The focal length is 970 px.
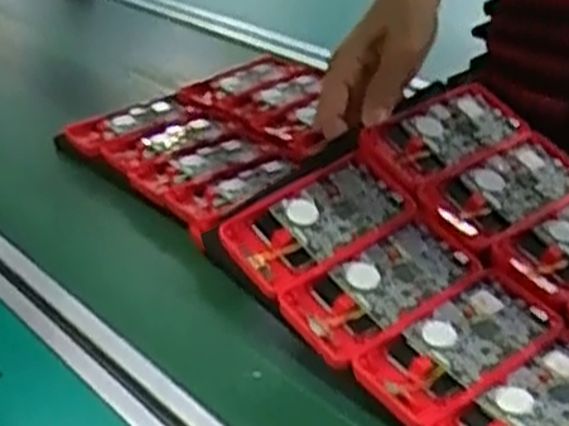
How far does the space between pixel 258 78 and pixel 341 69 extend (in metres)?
0.371

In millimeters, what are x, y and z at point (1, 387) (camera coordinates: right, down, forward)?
(-189, 117, 657)

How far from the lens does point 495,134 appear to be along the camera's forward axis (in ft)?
2.408

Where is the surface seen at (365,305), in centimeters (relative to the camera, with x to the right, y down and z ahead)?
(5.0, 5.8, 60.7)

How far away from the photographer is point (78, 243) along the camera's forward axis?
105.8cm

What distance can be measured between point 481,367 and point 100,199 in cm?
52.5

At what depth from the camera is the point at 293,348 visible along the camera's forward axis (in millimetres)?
646

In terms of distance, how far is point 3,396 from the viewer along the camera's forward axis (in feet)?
2.101

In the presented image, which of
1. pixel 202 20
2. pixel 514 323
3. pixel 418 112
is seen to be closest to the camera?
pixel 514 323

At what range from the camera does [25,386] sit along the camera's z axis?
25.17 inches

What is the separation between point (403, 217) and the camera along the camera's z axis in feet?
2.173

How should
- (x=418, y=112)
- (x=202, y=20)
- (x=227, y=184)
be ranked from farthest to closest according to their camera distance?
(x=202, y=20) → (x=227, y=184) → (x=418, y=112)

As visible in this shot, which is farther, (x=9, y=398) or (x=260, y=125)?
(x=260, y=125)

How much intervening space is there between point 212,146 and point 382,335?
1.343 feet

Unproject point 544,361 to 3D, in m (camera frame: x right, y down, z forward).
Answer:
(0.154, 0.088, 0.573)

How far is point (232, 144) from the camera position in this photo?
95.3cm

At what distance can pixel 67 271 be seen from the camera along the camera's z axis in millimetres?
1079

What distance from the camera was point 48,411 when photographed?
2.016ft

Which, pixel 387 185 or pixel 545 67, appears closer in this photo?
pixel 387 185

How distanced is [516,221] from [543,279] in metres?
0.056

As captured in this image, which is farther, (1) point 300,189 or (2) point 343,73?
(2) point 343,73

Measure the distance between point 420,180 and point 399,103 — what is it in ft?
0.333

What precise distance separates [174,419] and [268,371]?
11.3cm
